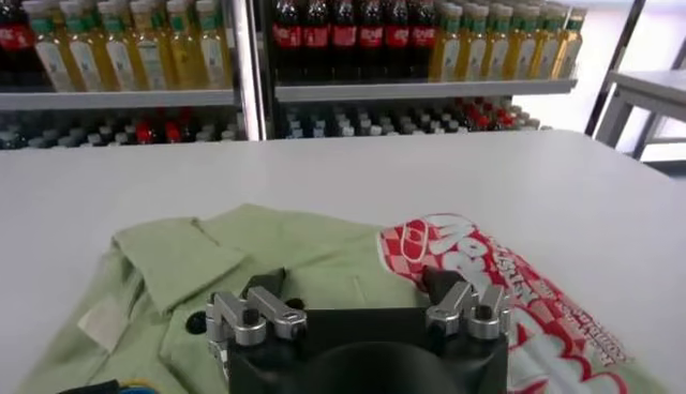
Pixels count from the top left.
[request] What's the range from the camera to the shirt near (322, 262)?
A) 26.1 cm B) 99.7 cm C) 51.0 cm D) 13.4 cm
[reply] A) 26.1 cm
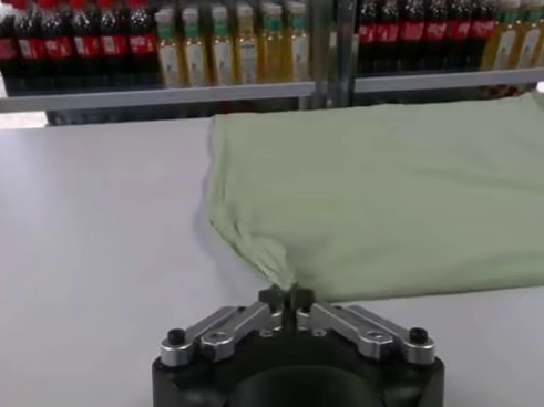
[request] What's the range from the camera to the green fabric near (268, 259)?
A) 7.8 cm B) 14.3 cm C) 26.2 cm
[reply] C) 26.2 cm
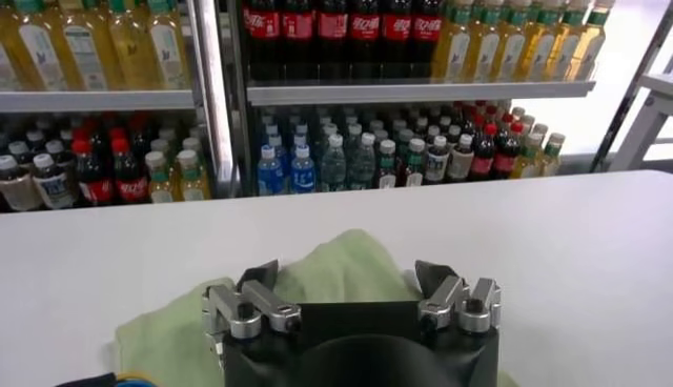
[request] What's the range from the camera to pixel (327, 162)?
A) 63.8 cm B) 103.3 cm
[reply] A) 63.8 cm
